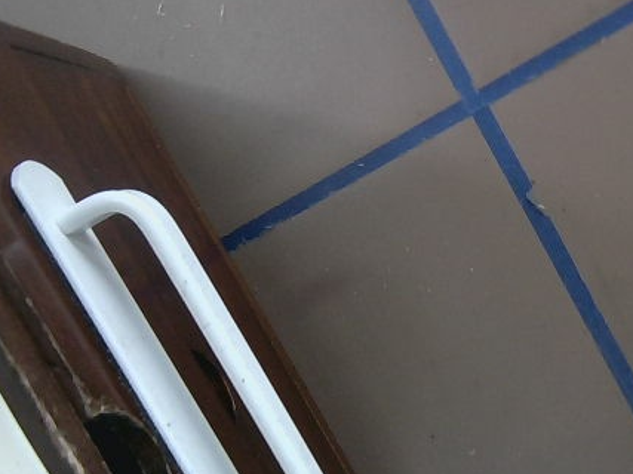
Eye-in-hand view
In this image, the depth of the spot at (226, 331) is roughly 22.9 centimeters.
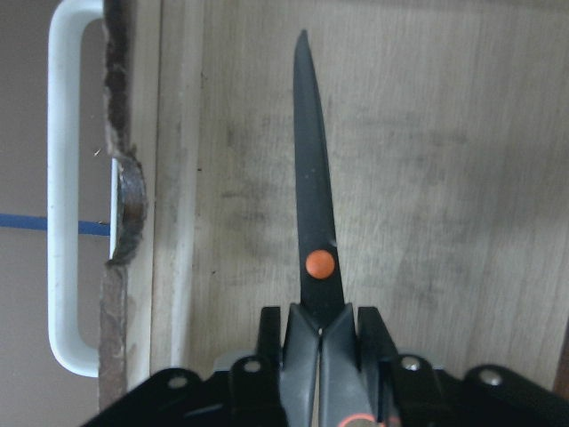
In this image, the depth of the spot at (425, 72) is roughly 20.4 centimeters.
